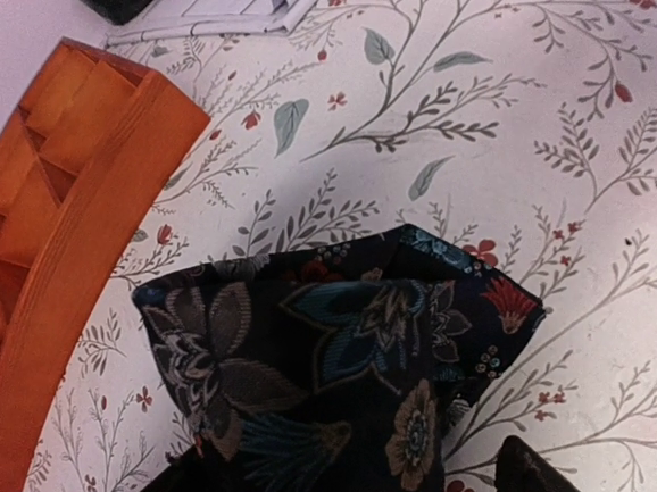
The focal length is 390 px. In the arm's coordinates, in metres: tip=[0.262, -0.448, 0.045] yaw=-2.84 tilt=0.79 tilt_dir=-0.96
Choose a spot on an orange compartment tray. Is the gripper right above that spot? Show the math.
Orange compartment tray: pixel (61, 193)
Going straight down, the gripper lands at: (361, 458)
Gap right in the picture ≈ -0.177 m
Gap up in the picture ≈ 0.113 m
Picture right, in the arm's axes = (cos(yaw), sin(yaw)) = (cos(-2.84), sin(-2.84)) = (-0.955, -0.297)
Picture up, in the arm's axes = (-sin(yaw), cos(yaw)) = (0.297, -0.955)
Move = gap right · picture right + gap up · picture up = -0.177 · (-0.955, -0.297) + 0.113 · (0.297, -0.955) = (0.203, -0.055) m
Goal = tip + move = (0.262, -0.448) + (0.203, -0.055) = (0.465, -0.503) m
Distance to move = √(0.203² + (-0.055)²) = 0.210 m
Lined up (within 0.02 m)? 0.210 ≥ 0.02, so no
